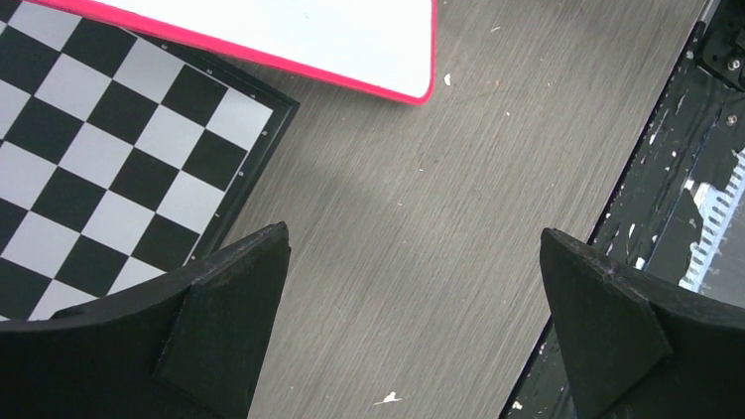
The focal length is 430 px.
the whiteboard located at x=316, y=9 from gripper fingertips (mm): 158
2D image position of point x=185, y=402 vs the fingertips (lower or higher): lower
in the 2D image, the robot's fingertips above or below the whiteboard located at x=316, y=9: below
